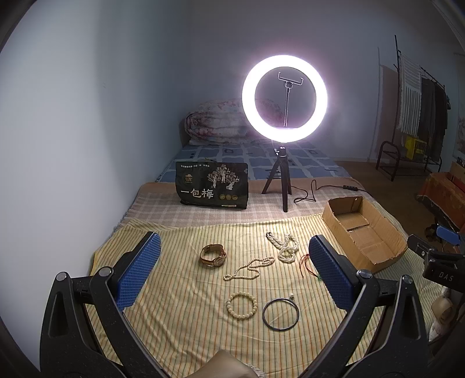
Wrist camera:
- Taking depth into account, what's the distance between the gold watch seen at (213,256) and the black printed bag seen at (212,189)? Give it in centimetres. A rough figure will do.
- 22 cm
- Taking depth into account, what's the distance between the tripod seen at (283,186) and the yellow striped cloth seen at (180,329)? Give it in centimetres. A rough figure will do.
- 49 cm
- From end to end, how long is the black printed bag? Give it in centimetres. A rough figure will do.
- 24 cm
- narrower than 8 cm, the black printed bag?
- no
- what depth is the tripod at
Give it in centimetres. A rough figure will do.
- 57 cm
